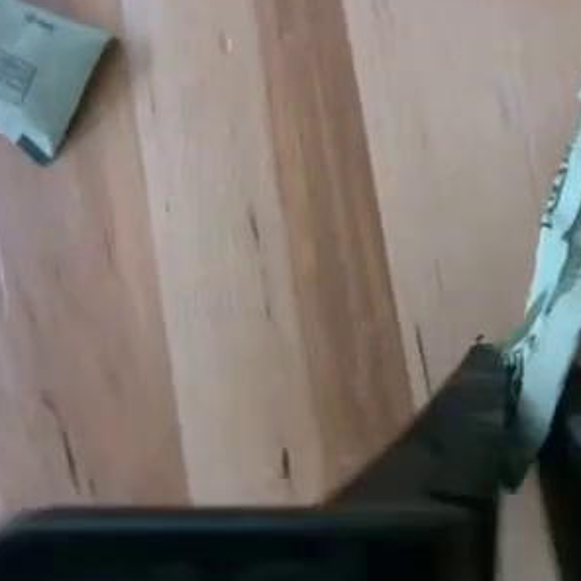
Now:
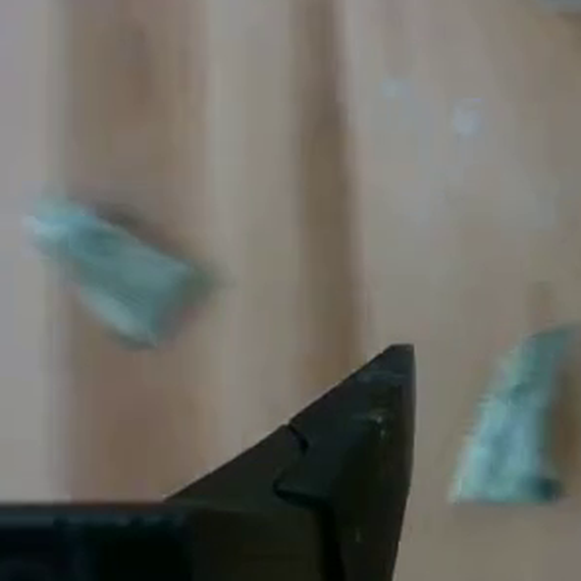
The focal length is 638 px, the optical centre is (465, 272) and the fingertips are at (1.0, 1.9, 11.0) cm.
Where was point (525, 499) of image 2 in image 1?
out of view
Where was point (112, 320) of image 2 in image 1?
out of view
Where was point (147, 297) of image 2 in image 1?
[38, 79]
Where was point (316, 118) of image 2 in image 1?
out of view
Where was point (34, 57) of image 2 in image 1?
out of view
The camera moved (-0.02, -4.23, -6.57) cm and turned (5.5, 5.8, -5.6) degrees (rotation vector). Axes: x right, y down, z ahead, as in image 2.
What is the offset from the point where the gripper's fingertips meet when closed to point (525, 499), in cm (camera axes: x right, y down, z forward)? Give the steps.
Same point in image 1: out of view, so can't triangulate
Estimated depth ≈ 17.9 cm
Right of the camera = (x − centre x) × depth ÷ focal length = (525 − 465) × 17.9 ÷ 638 = 1.7 cm
Down from the camera = (y − centre y) × depth ÷ focal length = (499 − 272) × 17.9 ÷ 638 = 6.4 cm
From the fingertips = (right, down, depth) − fingertips = (1.7, 6.4, 17.9) − (1.0, 1.9, 11.0) = (0.7, 4.5, 6.9) cm
Is that point where the fingertips would close? no
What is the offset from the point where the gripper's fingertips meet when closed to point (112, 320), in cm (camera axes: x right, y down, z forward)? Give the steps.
Same point in image 1: out of view, so can't triangulate
Estimated depth ≈ 18.5 cm
Right of the camera = (x − centre x) × depth ÷ focal length = (112 − 465) × 18.5 ÷ 638 = -10.2 cm
Down from the camera = (y − centre y) × depth ÷ focal length = (320 − 272) × 18.5 ÷ 638 = 1.4 cm
From the fingertips = (right, down, depth) − fingertips = (-10.2, 1.4, 18.5) − (1.0, 1.9, 11.0) = (-11.2, -0.5, 7.5) cm
Is that point where the fingertips would close? no
